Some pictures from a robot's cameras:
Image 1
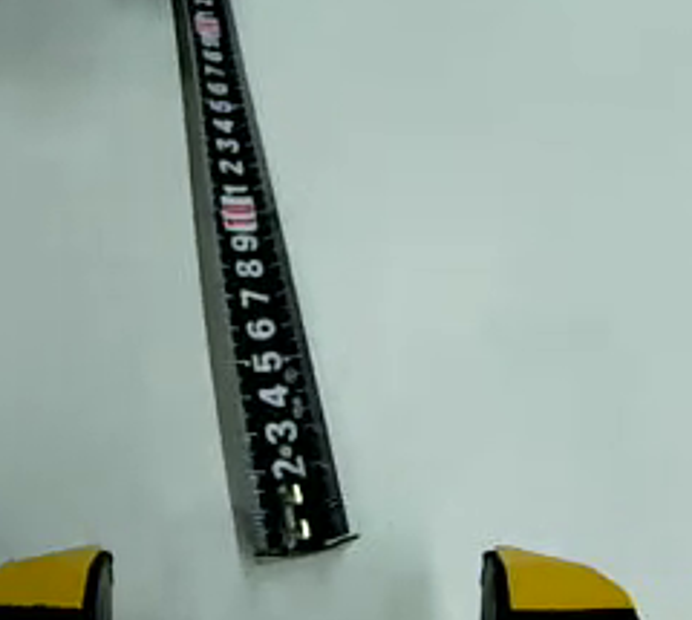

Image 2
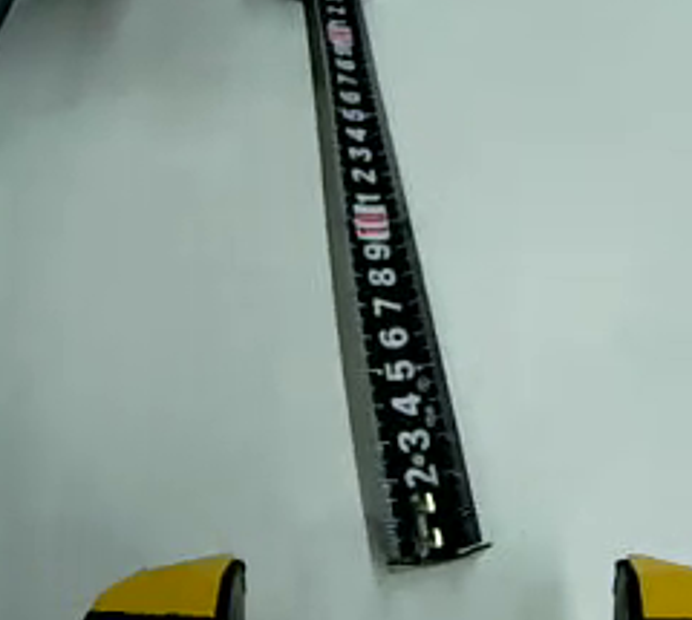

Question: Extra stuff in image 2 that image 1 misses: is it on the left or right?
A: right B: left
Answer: B

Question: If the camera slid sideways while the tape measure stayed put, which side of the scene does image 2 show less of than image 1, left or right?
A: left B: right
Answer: B

